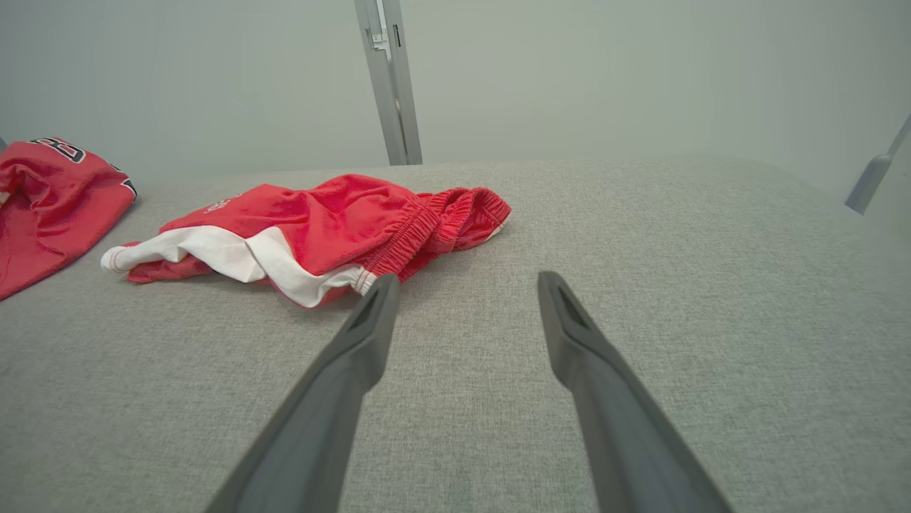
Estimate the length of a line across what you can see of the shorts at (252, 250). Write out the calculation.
Actual size ≈ 32.1 cm
Endpoints: (106, 268), (506, 219)
Size in pixels = sqrt((506 - 106)^2 + (268 - 219)^2) = 403 px
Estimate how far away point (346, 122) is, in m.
0.72
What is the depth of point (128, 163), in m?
0.80
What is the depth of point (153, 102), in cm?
71.1
